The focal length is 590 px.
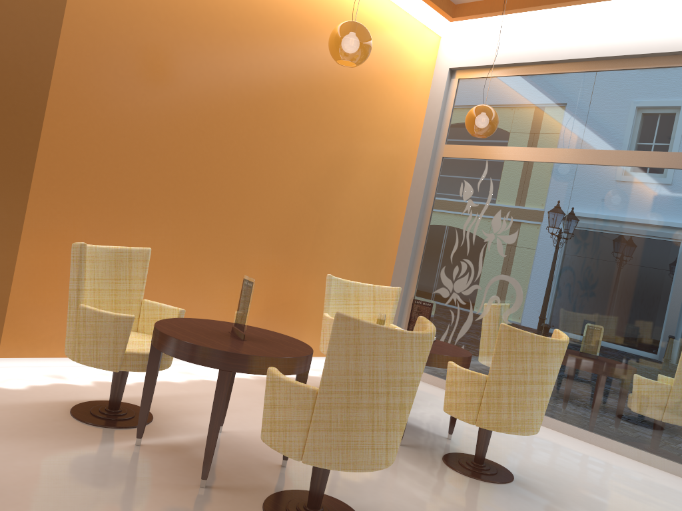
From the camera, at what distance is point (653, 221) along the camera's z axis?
5.13 meters

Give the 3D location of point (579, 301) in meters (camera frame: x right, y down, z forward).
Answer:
(2.21, 0.43, 5.46)

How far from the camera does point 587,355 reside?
5356 mm

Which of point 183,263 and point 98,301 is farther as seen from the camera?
point 183,263

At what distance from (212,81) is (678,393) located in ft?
15.0

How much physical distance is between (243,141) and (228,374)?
8.97 feet

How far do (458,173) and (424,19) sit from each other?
1706mm

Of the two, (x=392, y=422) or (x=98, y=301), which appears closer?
(x=392, y=422)

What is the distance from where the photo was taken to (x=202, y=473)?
2854 millimetres

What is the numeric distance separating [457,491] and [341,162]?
3.47 m

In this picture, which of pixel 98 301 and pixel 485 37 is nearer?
pixel 98 301

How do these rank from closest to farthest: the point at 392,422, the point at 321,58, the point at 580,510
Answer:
the point at 392,422 < the point at 580,510 < the point at 321,58

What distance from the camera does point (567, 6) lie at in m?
5.42

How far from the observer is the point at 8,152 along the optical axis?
3.78 m

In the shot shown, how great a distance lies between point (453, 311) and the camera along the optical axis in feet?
20.8

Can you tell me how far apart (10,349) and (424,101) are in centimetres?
487

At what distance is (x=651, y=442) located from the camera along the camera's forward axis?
4923 millimetres

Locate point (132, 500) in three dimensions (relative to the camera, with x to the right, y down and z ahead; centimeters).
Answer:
(-92, 108, 261)

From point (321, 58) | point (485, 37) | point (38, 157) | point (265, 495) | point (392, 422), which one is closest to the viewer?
point (392, 422)

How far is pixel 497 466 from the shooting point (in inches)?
160

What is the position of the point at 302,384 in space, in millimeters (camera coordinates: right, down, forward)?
(-165, 546, 2504)

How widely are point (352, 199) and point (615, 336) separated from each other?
2.80 metres

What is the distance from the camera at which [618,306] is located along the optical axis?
5.23m
